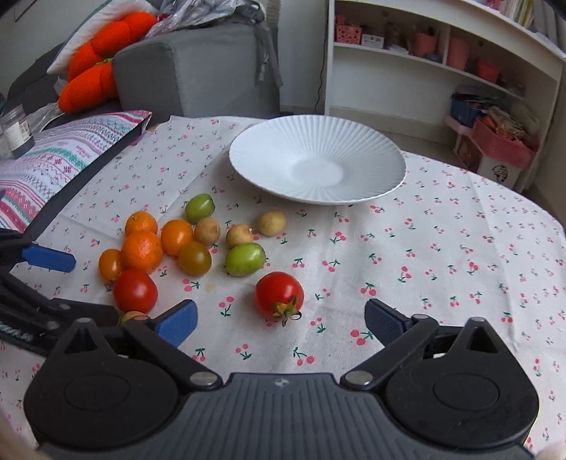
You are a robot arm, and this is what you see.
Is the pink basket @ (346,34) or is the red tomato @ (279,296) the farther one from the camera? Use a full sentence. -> Of the pink basket @ (346,34) and the red tomato @ (279,296), the more remote from the camera is the pink basket.
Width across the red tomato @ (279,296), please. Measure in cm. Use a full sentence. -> The span of the red tomato @ (279,296) from edge to edge is 3.5 centimetres.
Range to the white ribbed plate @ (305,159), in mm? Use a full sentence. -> The white ribbed plate @ (305,159) has a depth from the camera of 343 millimetres.
